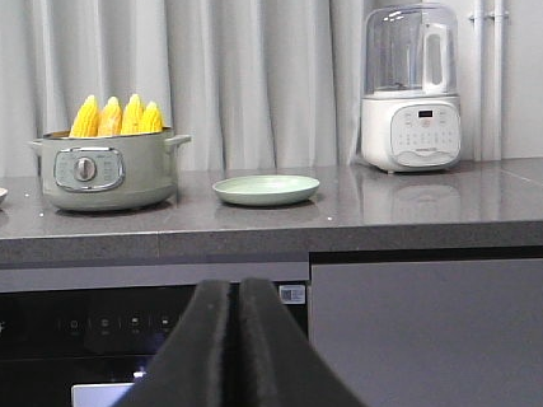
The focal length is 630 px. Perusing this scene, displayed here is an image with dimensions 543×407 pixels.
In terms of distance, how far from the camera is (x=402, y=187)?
125.1cm

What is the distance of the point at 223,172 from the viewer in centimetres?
153.0

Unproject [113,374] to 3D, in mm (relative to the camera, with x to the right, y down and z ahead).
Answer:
(-248, 269, 1007)

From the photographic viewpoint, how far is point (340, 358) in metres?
1.01

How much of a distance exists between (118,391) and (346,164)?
0.81 metres

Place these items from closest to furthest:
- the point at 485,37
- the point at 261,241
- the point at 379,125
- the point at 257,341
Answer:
the point at 257,341
the point at 261,241
the point at 379,125
the point at 485,37

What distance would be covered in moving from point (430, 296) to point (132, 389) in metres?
0.95

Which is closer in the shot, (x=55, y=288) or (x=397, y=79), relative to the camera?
(x=55, y=288)

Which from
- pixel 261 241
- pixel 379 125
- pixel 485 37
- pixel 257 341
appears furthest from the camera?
pixel 485 37

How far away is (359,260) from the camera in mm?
980

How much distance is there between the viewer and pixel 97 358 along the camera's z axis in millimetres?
1000

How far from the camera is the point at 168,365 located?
8.6 centimetres

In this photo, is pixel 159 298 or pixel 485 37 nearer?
pixel 159 298

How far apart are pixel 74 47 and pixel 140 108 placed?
41.3 cm

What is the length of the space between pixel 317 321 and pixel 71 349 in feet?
1.26

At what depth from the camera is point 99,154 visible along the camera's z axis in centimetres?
102.8

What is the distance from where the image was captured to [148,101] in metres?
1.52

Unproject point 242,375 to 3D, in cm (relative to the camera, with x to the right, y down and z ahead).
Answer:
(-0.5, 2.8, 10.4)

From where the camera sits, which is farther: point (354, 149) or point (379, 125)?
point (354, 149)

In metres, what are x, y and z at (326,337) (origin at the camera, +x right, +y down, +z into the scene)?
(0.084, 0.207, 1.002)

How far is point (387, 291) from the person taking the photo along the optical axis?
986 mm

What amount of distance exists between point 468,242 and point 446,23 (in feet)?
1.96

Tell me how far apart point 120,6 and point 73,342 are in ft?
2.80
